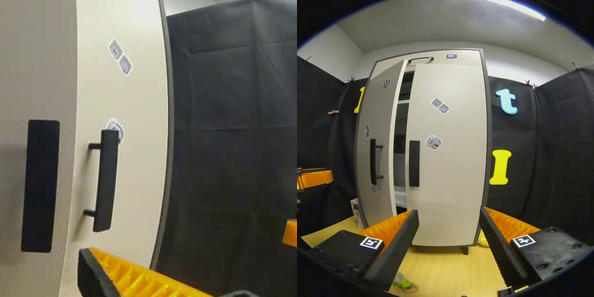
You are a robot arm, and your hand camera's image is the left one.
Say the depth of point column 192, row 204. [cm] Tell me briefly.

The distance between the lens and point column 192, row 204 is 143.3 centimetres.

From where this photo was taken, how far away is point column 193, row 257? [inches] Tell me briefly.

From where the picture was taken, point column 193, row 257 is about 54.8 inches away.

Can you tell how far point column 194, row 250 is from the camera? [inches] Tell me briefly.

Measured from the camera, point column 194, row 250 is 54.9 inches away.

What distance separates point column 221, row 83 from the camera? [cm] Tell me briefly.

The camera is separated from point column 221, row 83 by 143.6 centimetres.

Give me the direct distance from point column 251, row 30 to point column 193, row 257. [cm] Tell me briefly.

Straight-line distance, point column 251, row 30 to point column 193, row 257: 124.2 centimetres.

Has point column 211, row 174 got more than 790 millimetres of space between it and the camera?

Yes.

